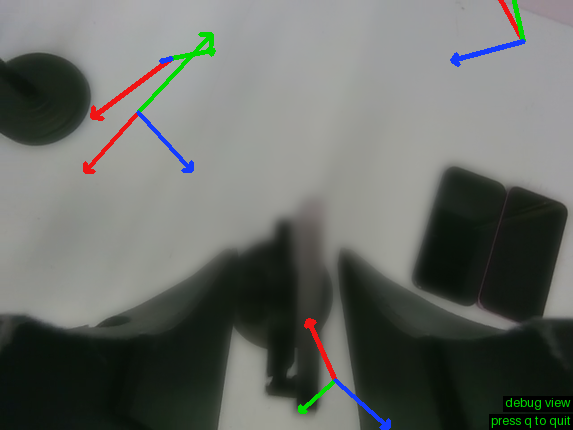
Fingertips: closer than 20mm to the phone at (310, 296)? No.
